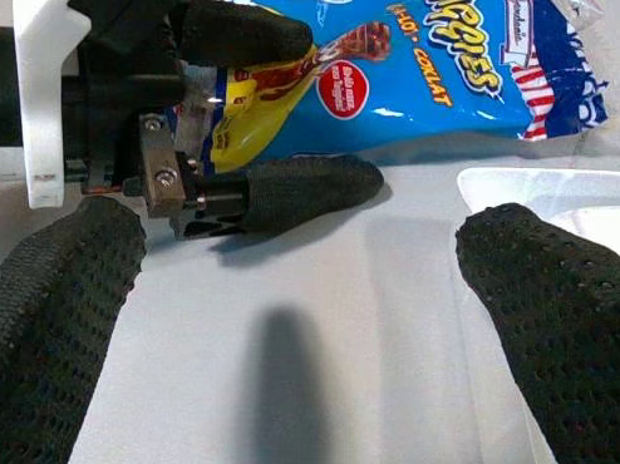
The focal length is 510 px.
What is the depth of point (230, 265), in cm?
17.3
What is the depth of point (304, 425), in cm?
13.3
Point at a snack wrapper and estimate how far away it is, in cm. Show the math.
Position in the image: (467, 48)
Opposite edges: (218, 73), (578, 37)
Span in the image = √((578 − 218)² + (73 − 37)²) = 362 px
True span ≈ 13.2 cm
Depth = focal length × true span ÷ span in the image = 510 × 13.2 ÷ 362 = 18.6 cm
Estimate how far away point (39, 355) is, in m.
0.064
